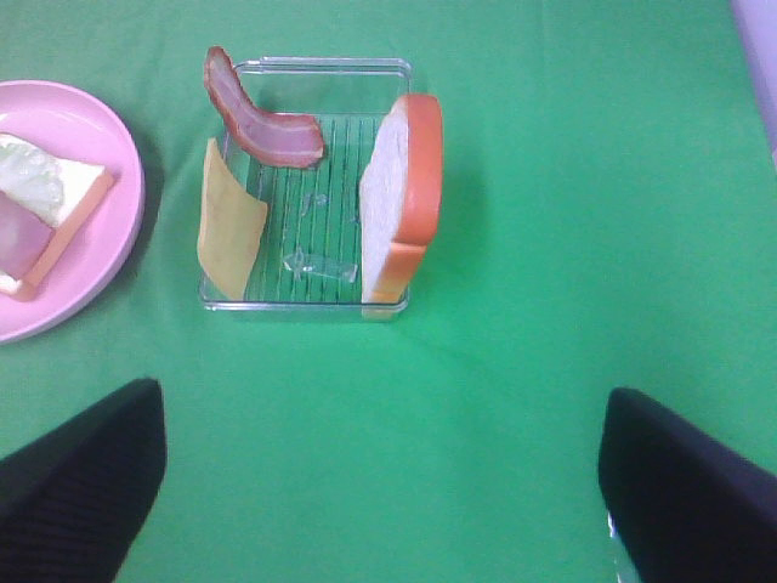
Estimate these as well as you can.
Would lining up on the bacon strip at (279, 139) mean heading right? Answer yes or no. No
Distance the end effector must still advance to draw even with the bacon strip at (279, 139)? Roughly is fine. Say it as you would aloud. Three hundred seventy-seven millimetres
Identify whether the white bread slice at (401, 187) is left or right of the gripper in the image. Right
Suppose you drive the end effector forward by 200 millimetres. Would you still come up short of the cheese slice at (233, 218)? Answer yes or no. Yes
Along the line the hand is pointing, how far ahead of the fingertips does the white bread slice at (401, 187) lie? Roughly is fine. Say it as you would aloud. Two hundred ten millimetres
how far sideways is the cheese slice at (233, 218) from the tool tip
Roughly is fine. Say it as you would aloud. Left by one hundred millimetres
